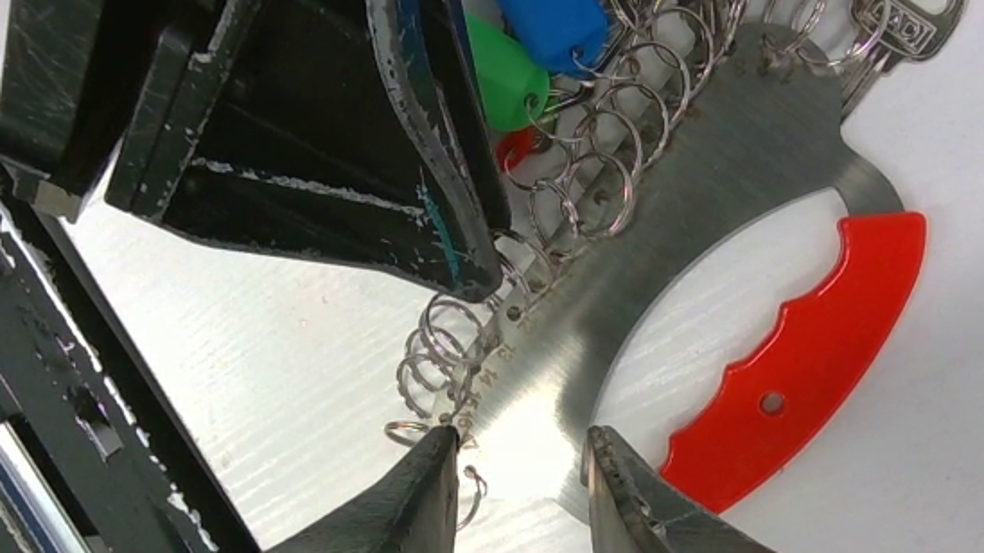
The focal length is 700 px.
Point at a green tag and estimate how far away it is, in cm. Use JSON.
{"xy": [514, 83], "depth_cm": 18.1}
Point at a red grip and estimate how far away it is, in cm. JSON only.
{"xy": [776, 397], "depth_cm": 18.7}
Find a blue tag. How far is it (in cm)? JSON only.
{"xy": [557, 17], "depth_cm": 17.6}
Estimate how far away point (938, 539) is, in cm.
18.7
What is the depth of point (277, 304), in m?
0.217
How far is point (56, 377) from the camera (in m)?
0.238
